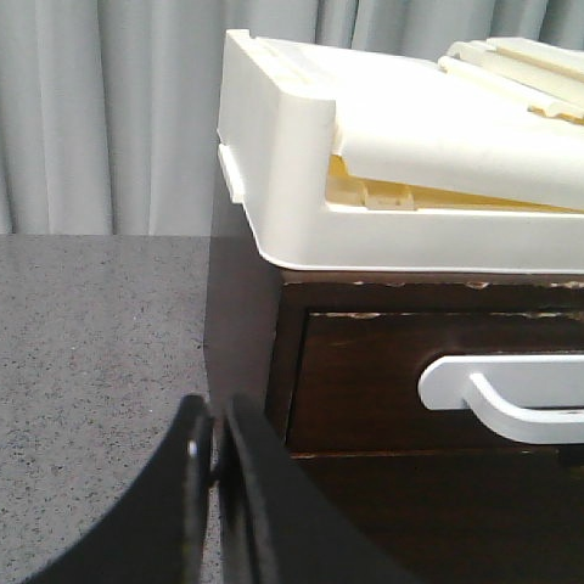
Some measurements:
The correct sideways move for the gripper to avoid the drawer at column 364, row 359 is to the left.
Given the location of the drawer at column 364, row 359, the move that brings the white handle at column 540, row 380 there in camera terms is 8.2 centimetres to the left, 1.0 centimetres up and 0.8 centimetres back.
